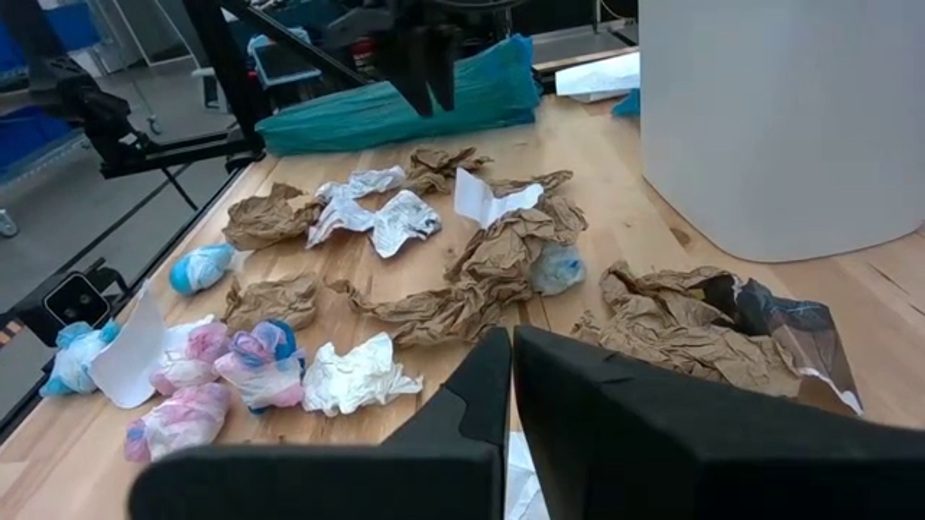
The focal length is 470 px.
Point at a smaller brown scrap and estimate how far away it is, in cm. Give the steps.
Pixel: (270, 301)
Opposite edges: (227, 301), (314, 301)
Size in the image = 314 - 227 = 87 px
Real size: about 7.4 cm
Depth = focal length * real size / size in the image = 470 * 7.4 / 87 = 40.0 cm
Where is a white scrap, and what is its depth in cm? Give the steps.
Pixel: (354, 380)
Opposite edges: (304, 385), (402, 366)
Size in the image = sqrt((402 - 304)^2 + (385 - 366)^2) = 100 px
Real size: about 6.5 cm
Depth = focal length * real size / size in the image = 470 * 6.5 / 100 = 30.6 cm
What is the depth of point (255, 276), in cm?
43.5
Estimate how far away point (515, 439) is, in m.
0.091
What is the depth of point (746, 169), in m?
0.299
